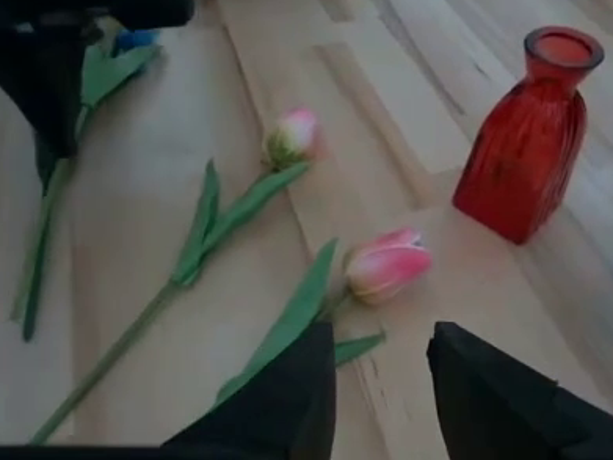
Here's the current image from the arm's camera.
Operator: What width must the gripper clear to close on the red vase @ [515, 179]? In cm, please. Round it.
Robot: 5 cm
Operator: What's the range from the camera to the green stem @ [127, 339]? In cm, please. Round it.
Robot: Looks like 27 cm.
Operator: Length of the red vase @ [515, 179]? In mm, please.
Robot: Estimated 112 mm.
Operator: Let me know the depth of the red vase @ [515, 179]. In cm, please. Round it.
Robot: Looks like 28 cm.
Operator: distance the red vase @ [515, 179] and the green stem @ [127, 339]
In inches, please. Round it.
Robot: About 9 in, straight-line.
